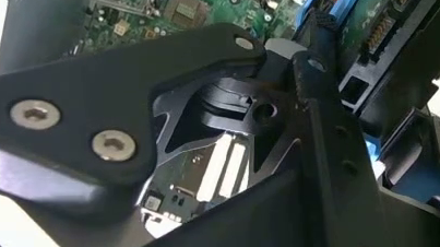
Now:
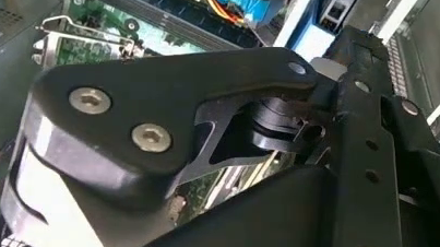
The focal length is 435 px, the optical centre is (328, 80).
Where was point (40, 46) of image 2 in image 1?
out of view
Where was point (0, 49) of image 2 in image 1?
out of view
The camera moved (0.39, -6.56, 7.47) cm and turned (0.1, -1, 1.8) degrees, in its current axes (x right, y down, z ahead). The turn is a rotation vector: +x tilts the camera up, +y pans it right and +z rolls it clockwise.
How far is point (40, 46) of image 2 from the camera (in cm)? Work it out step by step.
Match in image 1: out of view, so can't triangulate
Estimated depth ≈ 33.4 cm
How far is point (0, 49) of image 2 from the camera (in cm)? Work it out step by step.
Match in image 1: out of view, so can't triangulate
Estimated depth ≈ 29.0 cm
